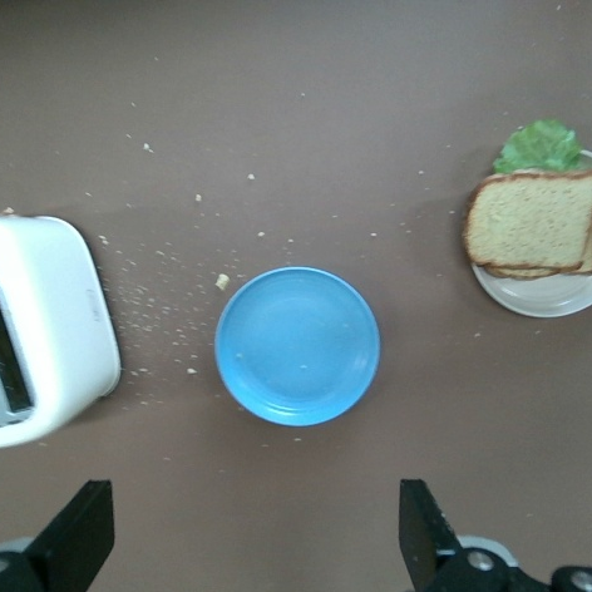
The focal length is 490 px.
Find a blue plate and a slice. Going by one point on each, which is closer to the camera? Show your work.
Blue plate: at (297, 339), depth ≈ 60.8 cm
Slice: at (531, 220), depth ≈ 53.4 cm
Comparison: 53.4 < 60.8
Closer: slice
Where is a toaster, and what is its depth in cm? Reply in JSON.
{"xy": [1, 304], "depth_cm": 44.8}
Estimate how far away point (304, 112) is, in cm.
57.3
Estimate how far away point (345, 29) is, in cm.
55.9
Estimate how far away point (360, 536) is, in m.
0.65
